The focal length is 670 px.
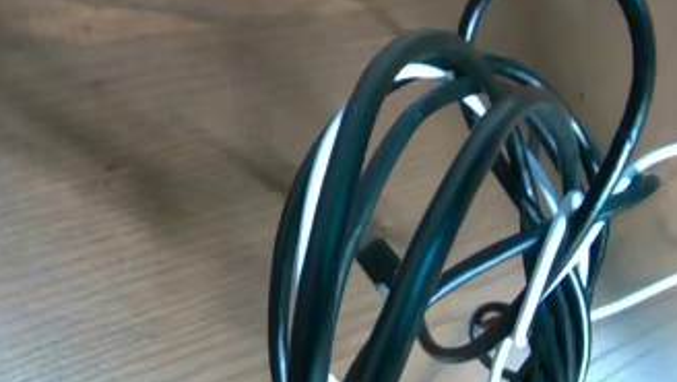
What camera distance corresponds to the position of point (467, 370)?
1.258ft

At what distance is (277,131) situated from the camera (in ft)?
1.040

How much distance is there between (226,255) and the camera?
0.294 m

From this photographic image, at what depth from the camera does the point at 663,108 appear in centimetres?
54.4

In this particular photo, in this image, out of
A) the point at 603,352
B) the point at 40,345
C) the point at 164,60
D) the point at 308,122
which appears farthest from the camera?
the point at 603,352

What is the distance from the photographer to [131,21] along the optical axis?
276 millimetres

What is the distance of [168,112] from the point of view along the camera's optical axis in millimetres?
283

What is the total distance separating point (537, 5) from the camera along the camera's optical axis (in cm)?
45.1

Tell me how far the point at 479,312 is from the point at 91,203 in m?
0.229

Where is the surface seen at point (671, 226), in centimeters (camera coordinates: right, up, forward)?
(26.1, -2.8, 54.0)

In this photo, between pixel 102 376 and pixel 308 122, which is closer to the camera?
pixel 102 376

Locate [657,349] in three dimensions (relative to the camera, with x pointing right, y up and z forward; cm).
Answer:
(24.1, -12.1, 51.4)

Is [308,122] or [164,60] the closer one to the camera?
[164,60]

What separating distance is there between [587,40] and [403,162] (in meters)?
0.204

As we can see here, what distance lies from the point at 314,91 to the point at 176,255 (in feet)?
0.354

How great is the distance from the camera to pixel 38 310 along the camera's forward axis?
0.242 m

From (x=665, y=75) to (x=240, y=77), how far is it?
1.279ft

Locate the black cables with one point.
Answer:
(304, 294)
